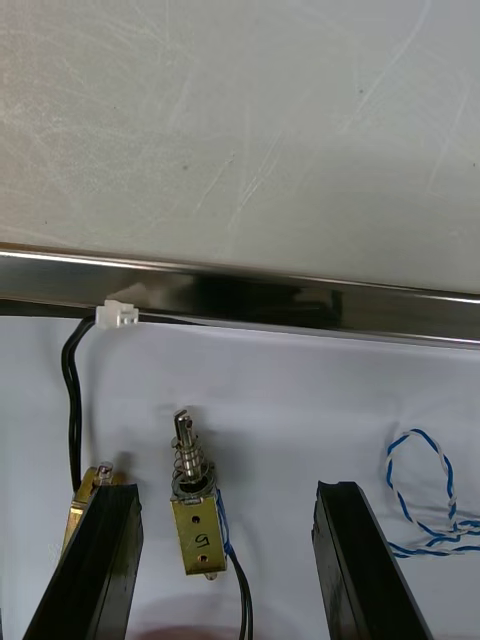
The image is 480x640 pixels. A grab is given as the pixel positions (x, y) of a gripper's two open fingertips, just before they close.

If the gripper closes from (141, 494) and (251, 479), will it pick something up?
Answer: Yes

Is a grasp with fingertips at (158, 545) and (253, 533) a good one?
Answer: Yes

